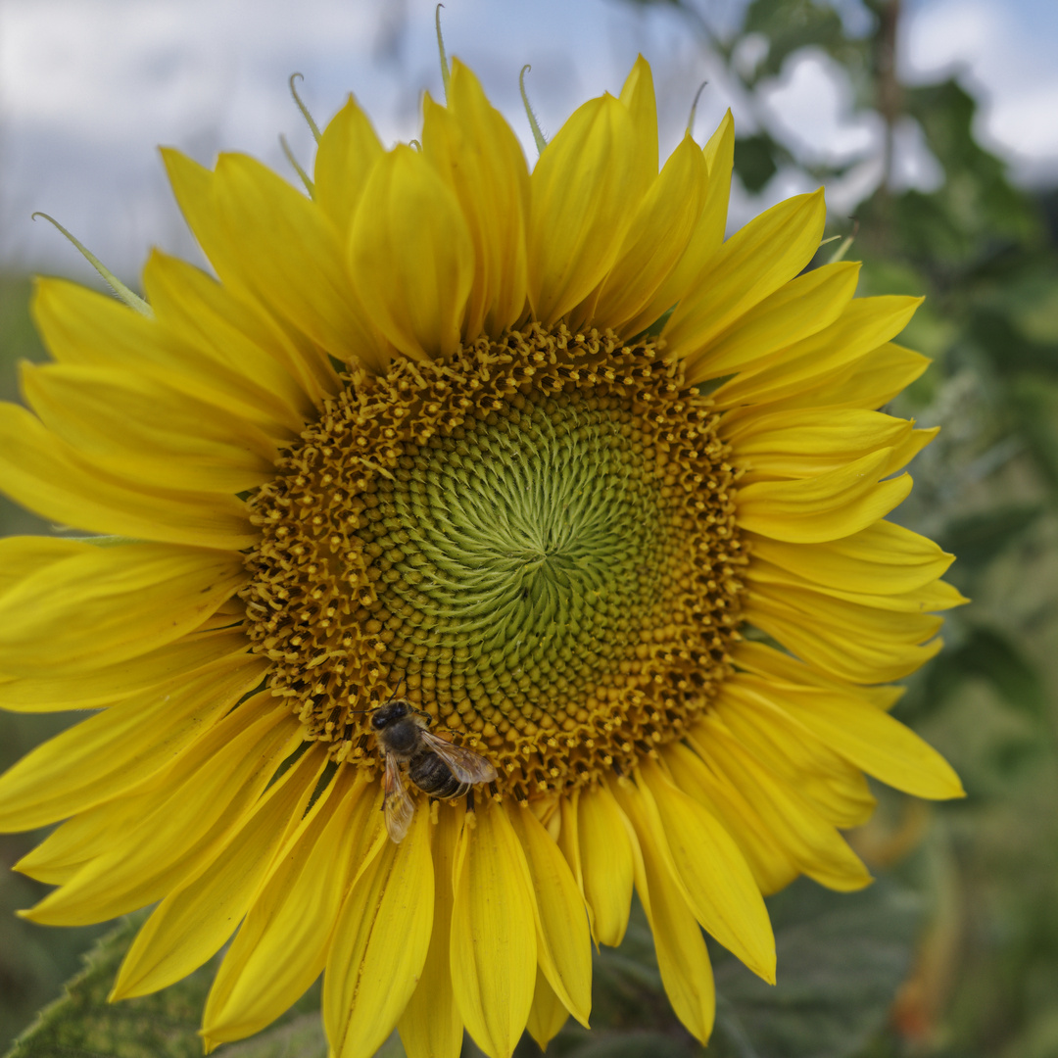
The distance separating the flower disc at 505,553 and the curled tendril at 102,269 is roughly 0.058 m.
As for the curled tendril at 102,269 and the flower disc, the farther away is the flower disc.
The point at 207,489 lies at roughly 0.158 m from the camera.
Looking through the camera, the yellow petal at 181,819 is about 0.158 m away.
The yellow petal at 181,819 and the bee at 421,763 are 0.028 m apart.
